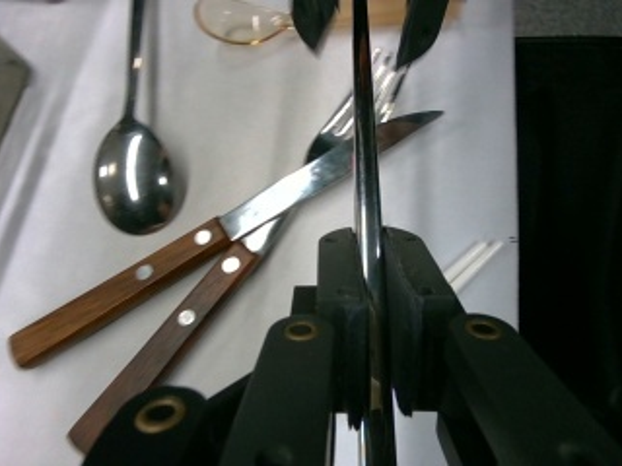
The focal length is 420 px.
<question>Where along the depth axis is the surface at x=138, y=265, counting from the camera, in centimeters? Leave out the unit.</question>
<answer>17.6</answer>
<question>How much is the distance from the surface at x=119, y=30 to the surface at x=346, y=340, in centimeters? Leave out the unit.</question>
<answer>22.7</answer>
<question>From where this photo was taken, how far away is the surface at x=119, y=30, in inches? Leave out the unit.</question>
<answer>9.0</answer>
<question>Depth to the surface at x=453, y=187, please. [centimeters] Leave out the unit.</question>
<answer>18.2</answer>
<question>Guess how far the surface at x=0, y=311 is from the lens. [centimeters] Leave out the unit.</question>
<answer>18.8</answer>
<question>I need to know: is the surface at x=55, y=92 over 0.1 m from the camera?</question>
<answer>yes</answer>
